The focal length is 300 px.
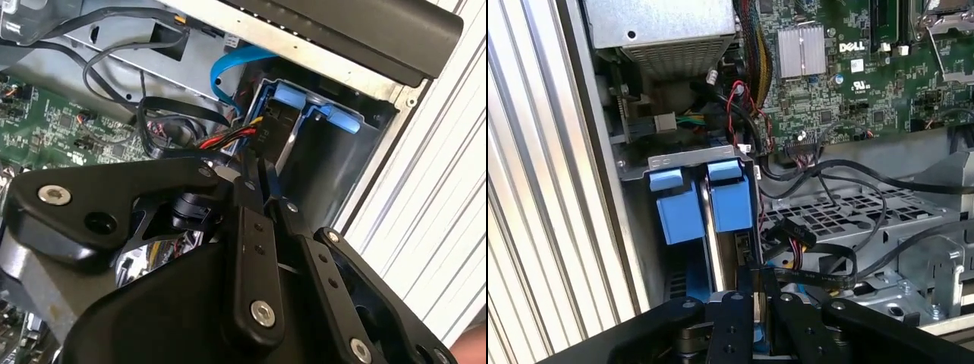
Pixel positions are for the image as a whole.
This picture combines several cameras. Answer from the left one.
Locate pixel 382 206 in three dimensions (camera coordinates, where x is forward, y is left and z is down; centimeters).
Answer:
(32.6, -15.3, 2.8)

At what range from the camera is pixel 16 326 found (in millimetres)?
365

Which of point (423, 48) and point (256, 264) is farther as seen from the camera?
point (423, 48)

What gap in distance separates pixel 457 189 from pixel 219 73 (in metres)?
0.292

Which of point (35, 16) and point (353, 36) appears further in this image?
point (35, 16)

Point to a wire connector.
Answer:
(254, 129)

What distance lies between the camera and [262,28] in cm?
13.6

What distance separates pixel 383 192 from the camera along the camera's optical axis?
12.67 inches

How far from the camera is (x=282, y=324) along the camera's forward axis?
0.066 metres

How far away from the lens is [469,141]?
0.298 metres

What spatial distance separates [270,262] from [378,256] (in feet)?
1.011

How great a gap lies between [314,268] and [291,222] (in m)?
0.030

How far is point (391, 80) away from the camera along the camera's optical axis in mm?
140

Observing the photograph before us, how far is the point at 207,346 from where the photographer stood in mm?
61

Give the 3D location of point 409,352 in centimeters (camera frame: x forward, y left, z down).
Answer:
(7.3, -4.1, 4.2)

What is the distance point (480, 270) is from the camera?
1.121 feet

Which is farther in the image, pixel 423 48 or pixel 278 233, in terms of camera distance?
pixel 423 48

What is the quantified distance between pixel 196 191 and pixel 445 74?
0.292m
